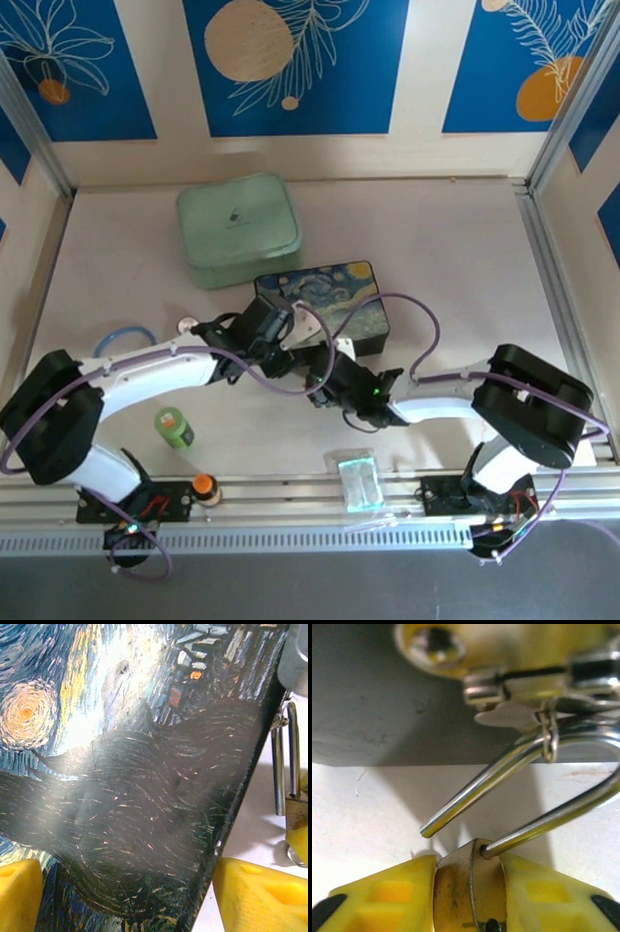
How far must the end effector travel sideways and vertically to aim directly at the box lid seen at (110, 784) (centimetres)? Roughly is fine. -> 1 left and 3 up
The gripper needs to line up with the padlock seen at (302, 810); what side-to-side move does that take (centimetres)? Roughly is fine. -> 9 right
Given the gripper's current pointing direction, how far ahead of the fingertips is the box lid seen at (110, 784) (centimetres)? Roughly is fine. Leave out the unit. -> 1
